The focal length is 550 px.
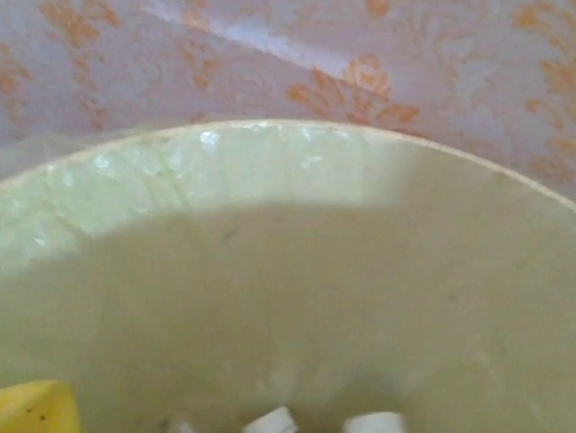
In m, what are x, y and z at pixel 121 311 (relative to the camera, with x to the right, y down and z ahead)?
(-0.061, 0.035, 0.209)

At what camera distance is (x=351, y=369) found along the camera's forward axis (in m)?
0.26

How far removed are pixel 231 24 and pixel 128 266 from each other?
9.6cm

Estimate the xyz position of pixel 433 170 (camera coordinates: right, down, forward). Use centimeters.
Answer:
(4.8, -1.5, 17.7)

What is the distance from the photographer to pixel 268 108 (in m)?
0.23

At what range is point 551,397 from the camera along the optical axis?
7.89 inches

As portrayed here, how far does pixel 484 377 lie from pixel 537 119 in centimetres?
11.5

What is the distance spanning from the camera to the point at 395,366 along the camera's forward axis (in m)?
0.25

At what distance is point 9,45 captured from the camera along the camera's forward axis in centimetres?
29.1

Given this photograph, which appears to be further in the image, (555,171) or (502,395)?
(502,395)

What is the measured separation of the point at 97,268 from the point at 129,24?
0.11 m

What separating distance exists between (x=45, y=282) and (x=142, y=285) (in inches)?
1.48

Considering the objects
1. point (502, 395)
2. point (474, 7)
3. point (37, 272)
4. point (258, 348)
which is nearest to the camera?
point (474, 7)

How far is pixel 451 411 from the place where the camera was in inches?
9.73

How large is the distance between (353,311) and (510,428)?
81 millimetres

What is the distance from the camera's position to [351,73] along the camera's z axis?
0.19 m

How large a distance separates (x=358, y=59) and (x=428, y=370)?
0.14 metres

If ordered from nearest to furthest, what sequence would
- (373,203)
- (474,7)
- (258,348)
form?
(474,7) → (373,203) → (258,348)

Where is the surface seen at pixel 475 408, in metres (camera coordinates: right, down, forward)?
(0.082, 0.084, 0.236)

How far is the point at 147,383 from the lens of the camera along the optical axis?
24.3 centimetres

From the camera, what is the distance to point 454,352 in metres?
0.23

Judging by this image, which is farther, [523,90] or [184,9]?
[184,9]

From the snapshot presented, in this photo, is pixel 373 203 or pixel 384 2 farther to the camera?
pixel 373 203
